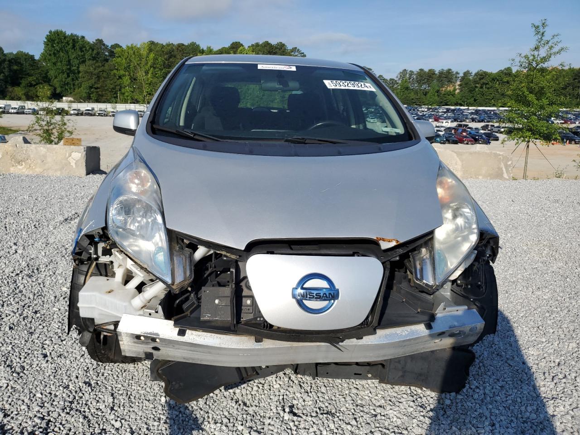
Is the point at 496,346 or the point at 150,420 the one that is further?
the point at 496,346

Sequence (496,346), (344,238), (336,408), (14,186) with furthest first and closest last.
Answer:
(14,186) → (496,346) → (336,408) → (344,238)

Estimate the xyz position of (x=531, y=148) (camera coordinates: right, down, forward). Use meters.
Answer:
(23.49, -6.68, 46.34)

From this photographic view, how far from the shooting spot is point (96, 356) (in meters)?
2.60

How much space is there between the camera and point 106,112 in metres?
73.2

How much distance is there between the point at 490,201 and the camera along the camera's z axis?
8078mm

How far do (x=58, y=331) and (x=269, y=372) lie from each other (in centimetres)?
168

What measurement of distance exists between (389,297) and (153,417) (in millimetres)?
1306

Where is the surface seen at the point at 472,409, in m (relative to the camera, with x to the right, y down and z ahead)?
(0.97, 1.02, 2.53)

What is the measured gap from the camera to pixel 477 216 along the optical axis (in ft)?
8.07

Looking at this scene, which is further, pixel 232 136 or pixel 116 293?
pixel 232 136

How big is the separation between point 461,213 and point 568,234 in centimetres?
470

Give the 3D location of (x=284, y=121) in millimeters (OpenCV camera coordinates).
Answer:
(-37, -624, 3100)

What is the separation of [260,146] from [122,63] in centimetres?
6199

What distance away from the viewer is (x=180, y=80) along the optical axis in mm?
3361

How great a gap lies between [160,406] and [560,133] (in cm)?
1941

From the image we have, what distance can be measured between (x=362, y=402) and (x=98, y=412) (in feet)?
4.44

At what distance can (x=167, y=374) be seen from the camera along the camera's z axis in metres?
2.20

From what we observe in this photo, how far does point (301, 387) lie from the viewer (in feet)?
8.73

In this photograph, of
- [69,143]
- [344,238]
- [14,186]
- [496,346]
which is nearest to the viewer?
[344,238]

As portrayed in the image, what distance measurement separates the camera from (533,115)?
55.1ft

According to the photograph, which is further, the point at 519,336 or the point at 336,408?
the point at 519,336

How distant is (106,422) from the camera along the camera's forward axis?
230cm
